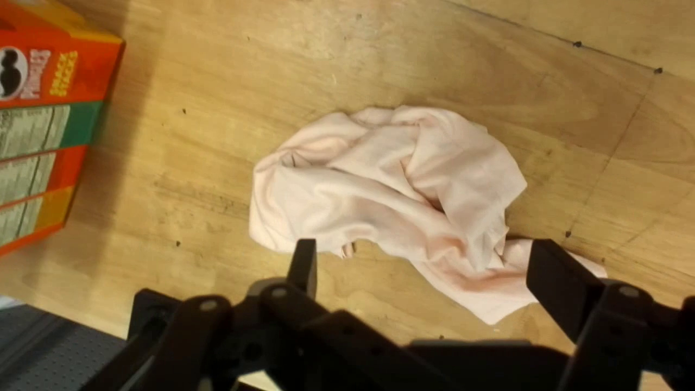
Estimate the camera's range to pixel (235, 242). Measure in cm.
42.3 cm.
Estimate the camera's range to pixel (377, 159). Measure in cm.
31.7 cm.
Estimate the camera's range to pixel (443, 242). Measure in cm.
33.7 cm.
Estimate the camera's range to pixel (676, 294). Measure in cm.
37.6 cm.
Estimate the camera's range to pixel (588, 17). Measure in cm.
31.9 cm.
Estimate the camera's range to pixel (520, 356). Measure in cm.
9.1 cm.
